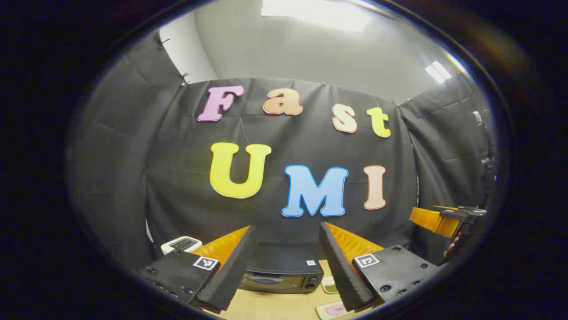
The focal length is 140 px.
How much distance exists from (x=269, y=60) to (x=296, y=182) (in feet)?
7.300

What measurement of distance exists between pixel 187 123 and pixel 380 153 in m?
1.335

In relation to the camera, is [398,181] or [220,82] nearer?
[398,181]

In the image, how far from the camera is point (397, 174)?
29.08 inches

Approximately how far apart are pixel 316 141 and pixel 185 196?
858mm

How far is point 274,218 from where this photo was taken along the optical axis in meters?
0.690

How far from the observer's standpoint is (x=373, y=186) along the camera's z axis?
72.7cm

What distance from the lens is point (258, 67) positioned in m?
1.836

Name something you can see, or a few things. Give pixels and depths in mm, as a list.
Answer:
- black electric oven [284, 270]: 377 mm

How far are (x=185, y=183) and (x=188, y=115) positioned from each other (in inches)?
21.50

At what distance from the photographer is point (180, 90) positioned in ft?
2.745

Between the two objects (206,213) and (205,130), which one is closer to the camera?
(206,213)

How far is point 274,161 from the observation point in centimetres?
76.4

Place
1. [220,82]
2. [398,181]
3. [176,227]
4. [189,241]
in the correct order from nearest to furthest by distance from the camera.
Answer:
[189,241] → [176,227] → [398,181] → [220,82]

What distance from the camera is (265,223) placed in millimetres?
683

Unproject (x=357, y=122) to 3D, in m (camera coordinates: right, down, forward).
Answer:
(0.491, -0.315, 0.834)

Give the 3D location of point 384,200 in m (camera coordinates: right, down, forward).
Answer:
(0.637, 0.269, 0.716)

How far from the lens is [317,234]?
0.678 metres
